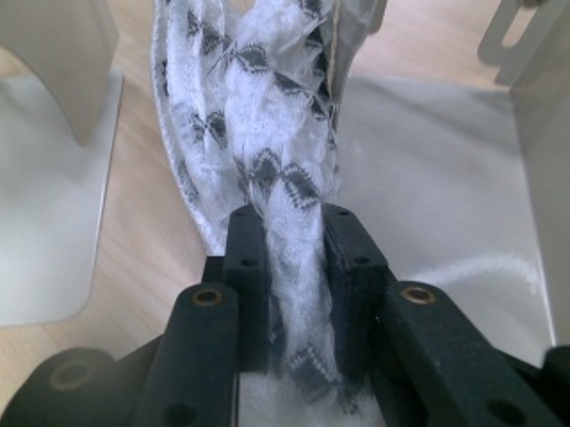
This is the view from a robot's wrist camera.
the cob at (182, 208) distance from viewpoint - can't see any cob
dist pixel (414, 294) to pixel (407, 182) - 10 centimeters
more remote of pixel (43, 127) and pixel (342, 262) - pixel (43, 127)
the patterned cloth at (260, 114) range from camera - 10 centimeters
